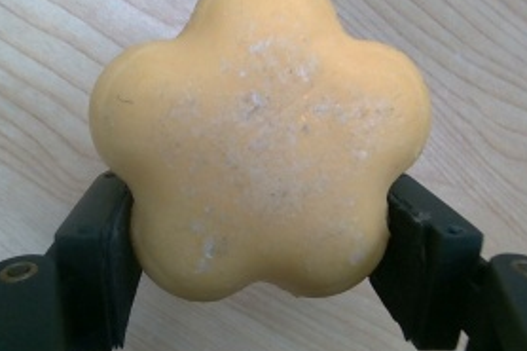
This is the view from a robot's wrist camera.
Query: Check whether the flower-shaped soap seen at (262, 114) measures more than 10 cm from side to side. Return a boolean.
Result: false
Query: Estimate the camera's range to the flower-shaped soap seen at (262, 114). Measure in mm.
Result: 64 mm
